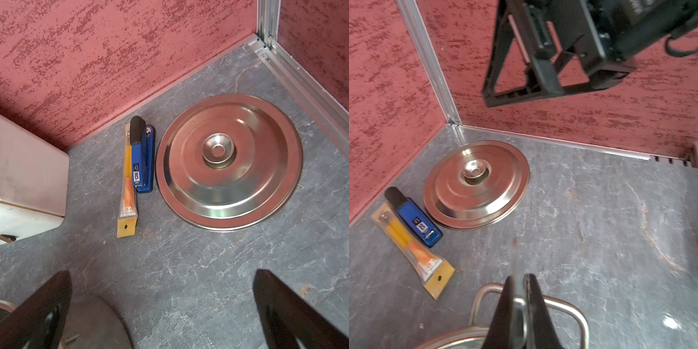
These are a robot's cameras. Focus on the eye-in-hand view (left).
1. my fingertips and the stick near (127,181): how far apart? Measure in millimetres. Tell me briefly.
Estimated at 335 mm.
2. How far in front of the end effector tip, along its axis, is the lid near (261,145)? Measure in millimetres. Tell me briefly.
Still 261 mm.
